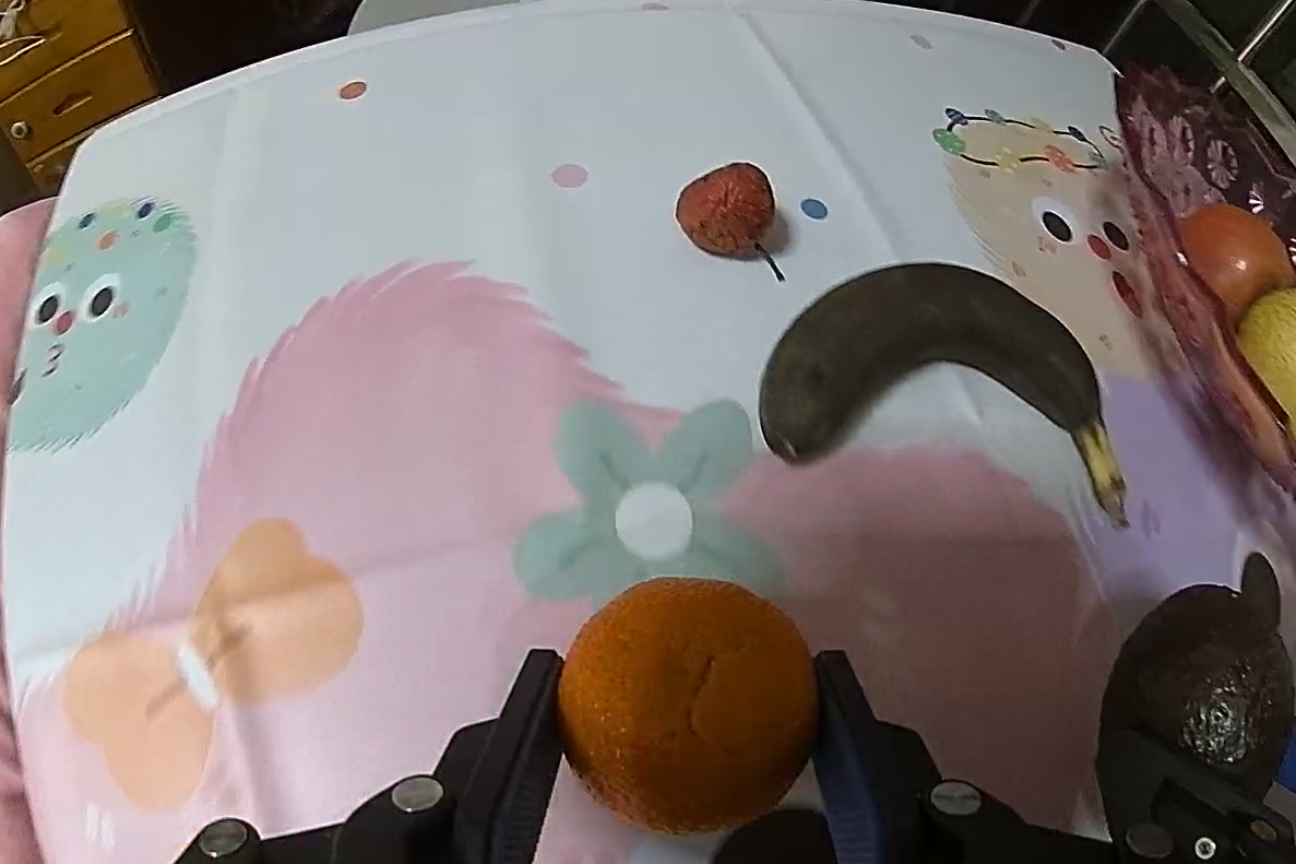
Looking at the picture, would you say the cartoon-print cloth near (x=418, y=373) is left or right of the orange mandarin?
Left.
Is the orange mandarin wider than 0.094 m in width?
Nope.
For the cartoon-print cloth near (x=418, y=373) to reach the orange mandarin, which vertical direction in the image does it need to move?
Down.
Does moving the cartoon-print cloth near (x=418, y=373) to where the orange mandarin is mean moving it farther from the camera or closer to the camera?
Closer.
